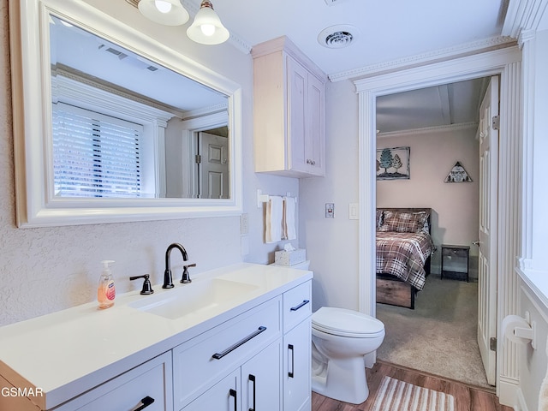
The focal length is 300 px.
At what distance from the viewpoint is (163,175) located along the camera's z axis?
1440 mm

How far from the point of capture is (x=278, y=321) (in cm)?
137

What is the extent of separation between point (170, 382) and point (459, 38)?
2318 millimetres

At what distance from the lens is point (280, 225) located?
2174mm

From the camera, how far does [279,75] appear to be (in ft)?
6.17

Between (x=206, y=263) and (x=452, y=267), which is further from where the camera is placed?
(x=452, y=267)

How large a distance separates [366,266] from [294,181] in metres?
0.86

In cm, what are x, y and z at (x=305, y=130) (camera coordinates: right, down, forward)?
(22, -52, 208)

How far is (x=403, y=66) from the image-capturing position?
215 cm

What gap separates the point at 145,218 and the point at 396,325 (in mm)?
2638

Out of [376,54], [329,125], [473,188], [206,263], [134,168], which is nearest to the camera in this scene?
[134,168]

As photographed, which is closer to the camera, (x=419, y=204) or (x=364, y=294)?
(x=364, y=294)

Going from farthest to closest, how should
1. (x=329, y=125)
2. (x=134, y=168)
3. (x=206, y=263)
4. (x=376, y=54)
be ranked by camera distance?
1. (x=329, y=125)
2. (x=376, y=54)
3. (x=206, y=263)
4. (x=134, y=168)

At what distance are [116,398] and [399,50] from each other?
2320 millimetres

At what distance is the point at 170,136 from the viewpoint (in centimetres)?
149

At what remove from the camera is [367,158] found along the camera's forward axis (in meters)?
2.27

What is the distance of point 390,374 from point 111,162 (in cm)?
225

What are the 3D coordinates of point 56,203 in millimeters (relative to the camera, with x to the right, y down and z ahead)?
(-744, -7, 1033)

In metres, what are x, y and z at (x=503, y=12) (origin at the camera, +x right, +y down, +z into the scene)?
(1.20, -1.01, 1.58)

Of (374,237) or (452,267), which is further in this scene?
(452,267)

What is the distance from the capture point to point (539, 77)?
1.59m

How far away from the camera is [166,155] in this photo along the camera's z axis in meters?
1.47

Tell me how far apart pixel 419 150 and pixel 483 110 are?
111 inches
